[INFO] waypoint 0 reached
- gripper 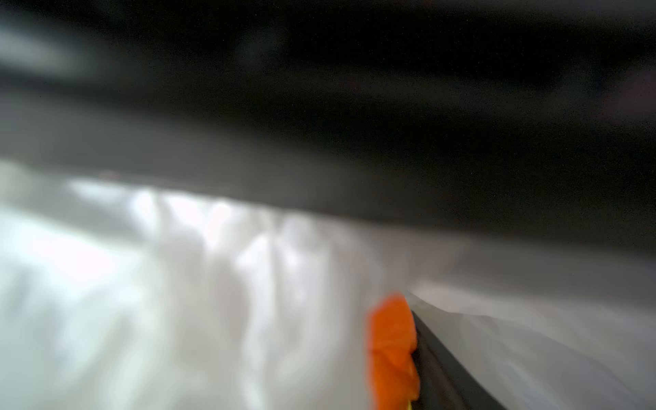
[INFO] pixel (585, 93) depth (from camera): 0.029 m
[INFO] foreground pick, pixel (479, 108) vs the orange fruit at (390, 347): pixel (479, 108)
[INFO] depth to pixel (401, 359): 0.066 m
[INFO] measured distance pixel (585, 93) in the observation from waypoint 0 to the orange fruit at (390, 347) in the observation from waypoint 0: 0.060 m
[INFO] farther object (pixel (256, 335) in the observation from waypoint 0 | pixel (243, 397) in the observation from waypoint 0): pixel (243, 397) in the observation from waypoint 0
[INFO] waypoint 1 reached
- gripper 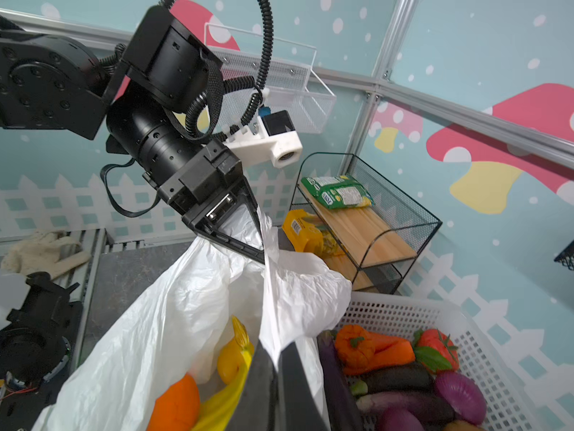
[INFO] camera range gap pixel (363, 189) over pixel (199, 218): 0.430 m
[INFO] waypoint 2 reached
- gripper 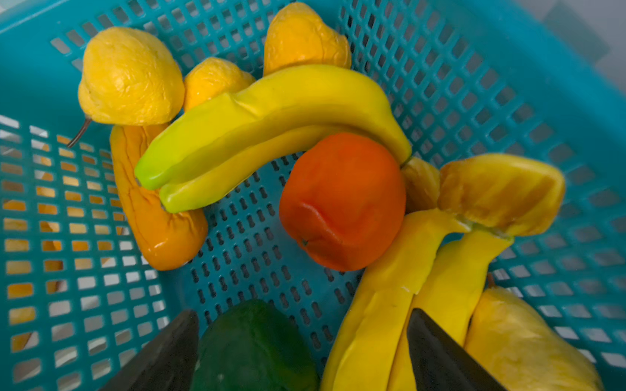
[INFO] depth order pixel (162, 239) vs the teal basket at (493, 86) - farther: pixel (162, 239)
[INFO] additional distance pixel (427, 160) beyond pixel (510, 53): 0.066 m
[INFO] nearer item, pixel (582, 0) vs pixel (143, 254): pixel (582, 0)
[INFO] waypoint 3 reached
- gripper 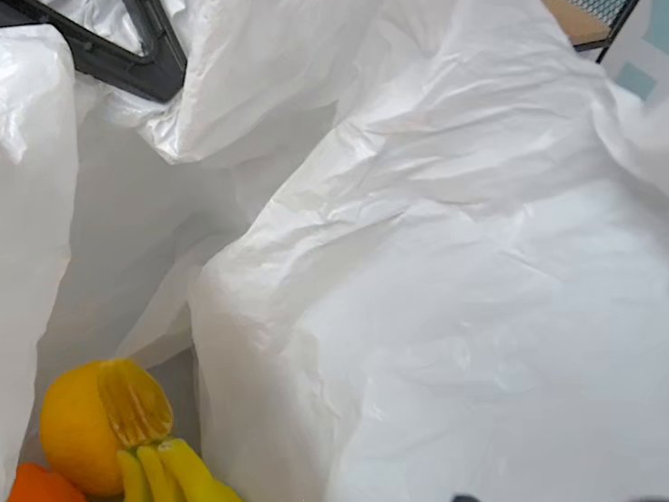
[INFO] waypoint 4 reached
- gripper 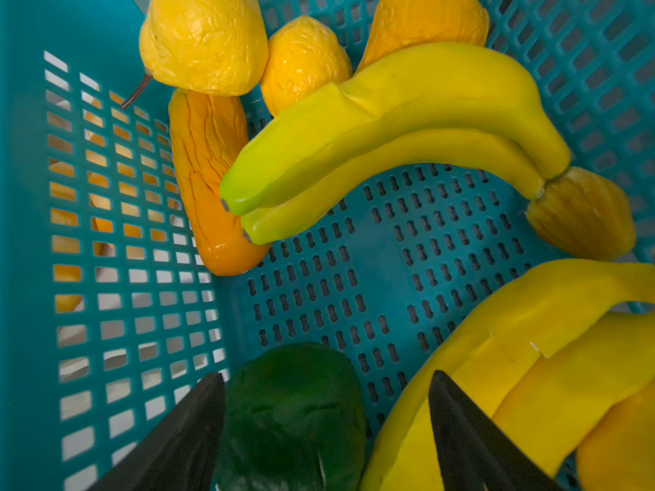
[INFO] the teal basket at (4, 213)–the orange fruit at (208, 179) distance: 0.077 m
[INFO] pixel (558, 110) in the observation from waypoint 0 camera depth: 0.030 m
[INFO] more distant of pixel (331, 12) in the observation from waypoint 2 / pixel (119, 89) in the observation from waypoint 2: pixel (331, 12) in the observation from waypoint 2
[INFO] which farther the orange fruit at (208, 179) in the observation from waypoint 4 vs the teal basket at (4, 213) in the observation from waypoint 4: the orange fruit
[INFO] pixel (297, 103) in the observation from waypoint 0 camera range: 0.036 m
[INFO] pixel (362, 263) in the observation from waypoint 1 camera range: 0.471 m
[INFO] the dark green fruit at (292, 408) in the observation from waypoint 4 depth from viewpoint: 0.102 m
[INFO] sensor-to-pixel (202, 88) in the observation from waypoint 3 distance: 0.188 m
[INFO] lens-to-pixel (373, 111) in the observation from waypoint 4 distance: 0.117 m
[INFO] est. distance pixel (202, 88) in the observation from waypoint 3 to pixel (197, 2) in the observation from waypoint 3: 0.028 m
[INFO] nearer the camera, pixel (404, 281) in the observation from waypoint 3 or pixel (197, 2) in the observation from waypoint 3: pixel (197, 2) in the observation from waypoint 3
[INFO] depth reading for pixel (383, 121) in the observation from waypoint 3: 0.221 m
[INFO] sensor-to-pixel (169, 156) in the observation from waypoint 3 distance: 0.197 m
